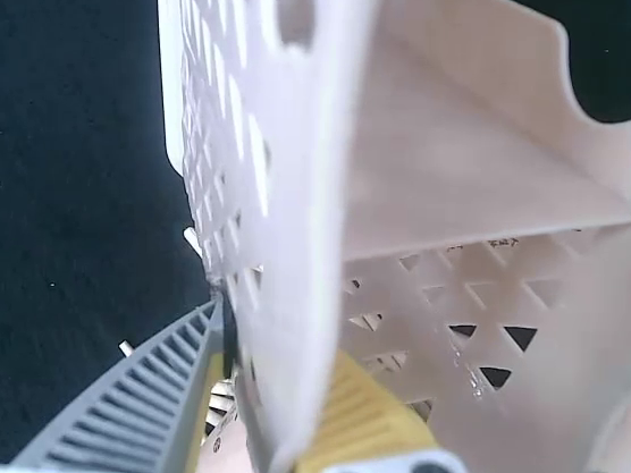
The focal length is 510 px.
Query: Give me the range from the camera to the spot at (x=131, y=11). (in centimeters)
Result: 22.6cm.
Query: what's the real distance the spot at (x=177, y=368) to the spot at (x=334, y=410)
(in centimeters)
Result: 3.4cm.
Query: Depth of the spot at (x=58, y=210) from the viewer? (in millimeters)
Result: 234mm.
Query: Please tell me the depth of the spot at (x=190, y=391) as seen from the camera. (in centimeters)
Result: 9.7cm.
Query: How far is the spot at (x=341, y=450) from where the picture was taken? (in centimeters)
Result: 8.2cm.
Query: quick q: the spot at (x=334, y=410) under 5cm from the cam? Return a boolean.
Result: False
